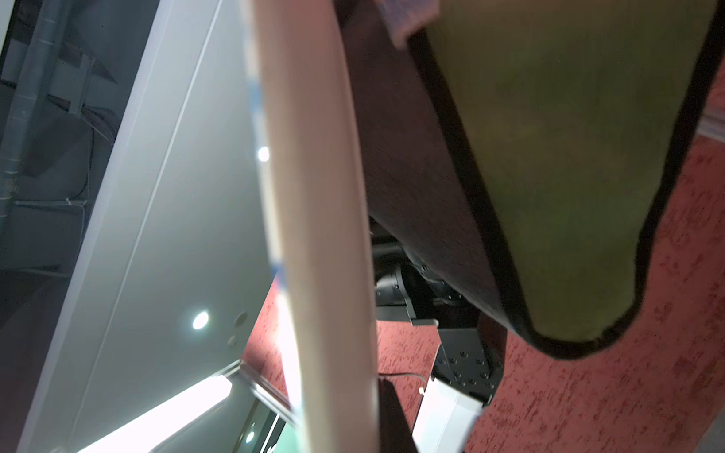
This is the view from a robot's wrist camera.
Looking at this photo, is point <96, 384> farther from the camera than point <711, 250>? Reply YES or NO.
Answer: YES.
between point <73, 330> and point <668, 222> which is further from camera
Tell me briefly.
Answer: point <73, 330>
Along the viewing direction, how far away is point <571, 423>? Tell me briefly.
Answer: That's 64.8 centimetres.
